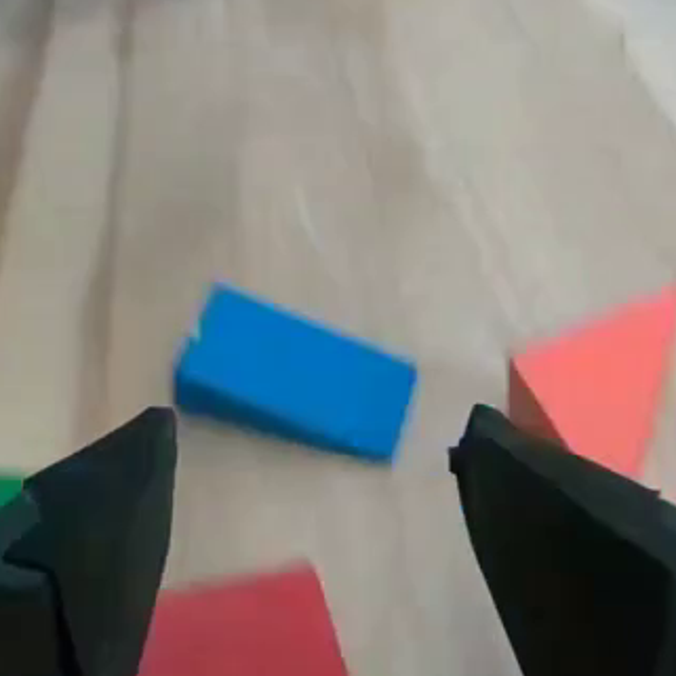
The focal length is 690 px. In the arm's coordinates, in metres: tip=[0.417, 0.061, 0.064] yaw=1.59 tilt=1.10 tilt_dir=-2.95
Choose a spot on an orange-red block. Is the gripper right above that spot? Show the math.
Orange-red block: at (241, 630)
Going straight down, the gripper lands at: (395, 568)
Offset right in the image ≈ -0.030 m
Offset up in the image ≈ -0.015 m
Image right, in the arm's axes = (cos(yaw), sin(yaw)) = (cos(1.59), sin(1.59)) = (-0.019, 1.000)
Image up, in the arm's axes = (-sin(yaw), cos(yaw)) = (-1.000, -0.019)
Move = offset right × image right + offset up × image up = -0.030 × (-0.019, 1.000) + (-0.015) × (-1.000, -0.019) = (0.016, -0.030) m
Goal = tip + move = (0.417, 0.061) + (0.016, -0.030) = (0.433, 0.031) m
Length of the move = √(0.016² + (-0.030)²) = 0.034 m
Lined up (within 0.02 m)? 0.034 ≥ 0.02, so no
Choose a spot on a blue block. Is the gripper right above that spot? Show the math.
Blue block: at (279, 375)
Going straight down, the gripper lands at: (395, 568)
Offset right in the image ≈ -0.020 m
Offset up in the image ≈ 0.044 m
Image right, in the arm's axes = (cos(yaw), sin(yaw)) = (cos(1.59), sin(1.59)) = (-0.019, 1.000)
Image up, in the arm's axes = (-sin(yaw), cos(yaw)) = (-1.000, -0.019)
Move = offset right × image right + offset up × image up = -0.020 × (-0.019, 1.000) + 0.044 × (-1.000, -0.019) = (-0.044, -0.021) m
Goal = tip + move = (0.417, 0.061) + (-0.044, -0.021) = (0.373, 0.040) m
Length of the move = √((-0.044)² + (-0.021)²) = 0.049 m
Lined up (within 0.02 m)? 0.049 ≥ 0.02, so no
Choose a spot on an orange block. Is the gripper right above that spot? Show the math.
Orange block: at (586, 375)
Going straight down, the gripper lands at: (395, 568)
Offset right in the image ≈ 0.049 m
Offset up in the image ≈ 0.027 m
Image right, in the arm's axes = (cos(yaw), sin(yaw)) = (cos(1.59), sin(1.59)) = (-0.019, 1.000)
Image up, in the arm's axes = (-sin(yaw), cos(yaw)) = (-1.000, -0.019)
Move = offset right × image right + offset up × image up = 0.049 × (-0.019, 1.000) + 0.027 × (-1.000, -0.019) = (-0.028, 0.048) m
Goal = tip + move = (0.417, 0.061) + (-0.028, 0.048) = (0.389, 0.109) m
Length of the move = √((-0.028)² + 0.048²) = 0.056 m
Lined up (within 0.02 m)? 0.056 ≥ 0.02, so no
